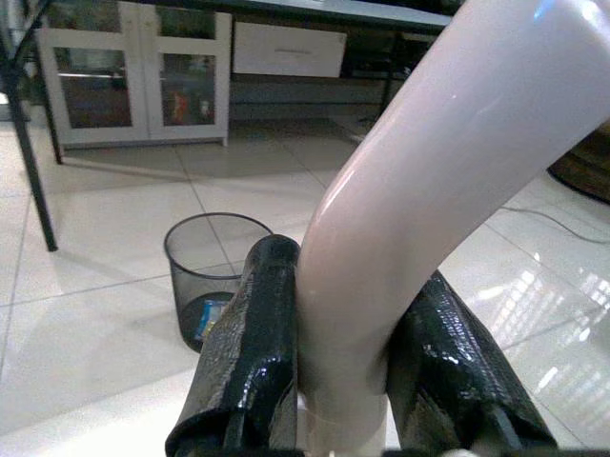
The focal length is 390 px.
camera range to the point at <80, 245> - 39.8 in.
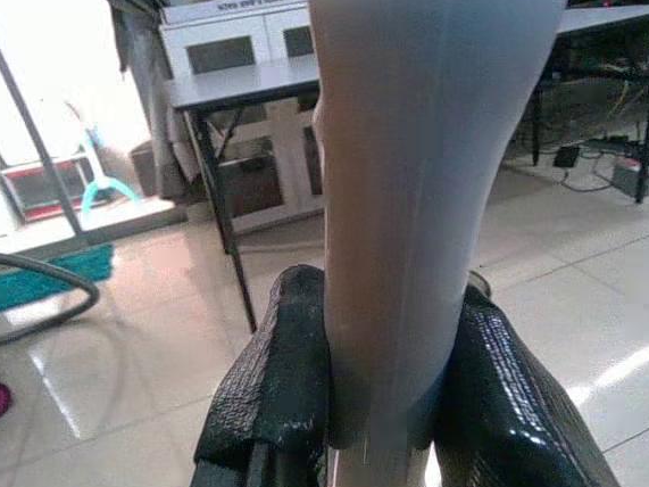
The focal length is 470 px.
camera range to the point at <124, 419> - 40.6 in.
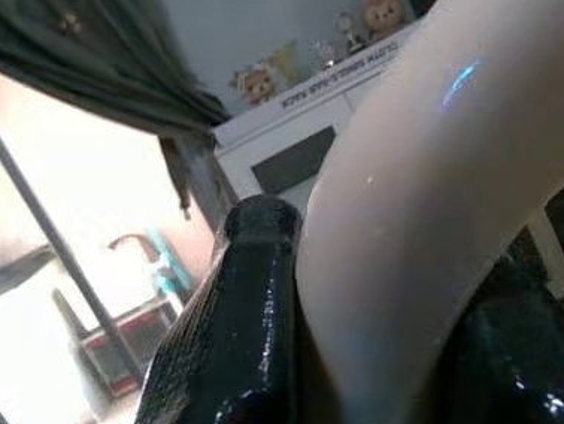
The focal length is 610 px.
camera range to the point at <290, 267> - 2.7 in.
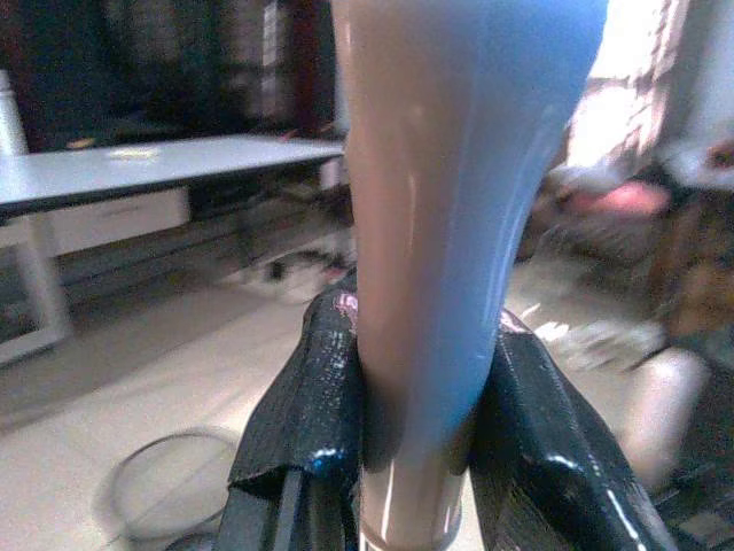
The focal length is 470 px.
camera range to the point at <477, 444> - 3.0 in.
